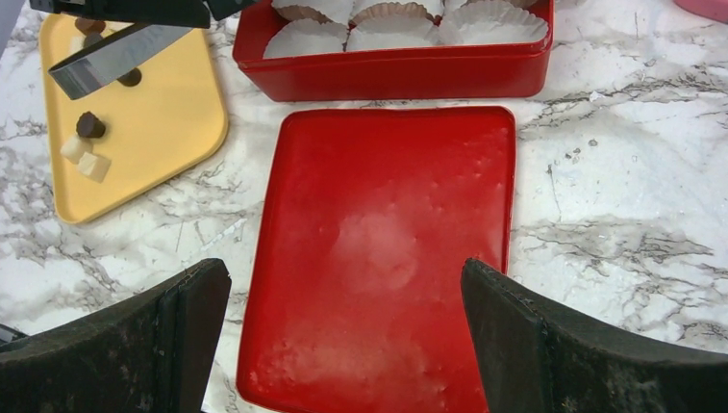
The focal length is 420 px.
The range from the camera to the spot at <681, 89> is 297 millimeters.
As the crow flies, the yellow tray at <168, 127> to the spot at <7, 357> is 413 millimeters.
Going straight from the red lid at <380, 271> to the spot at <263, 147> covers 164 millimeters.
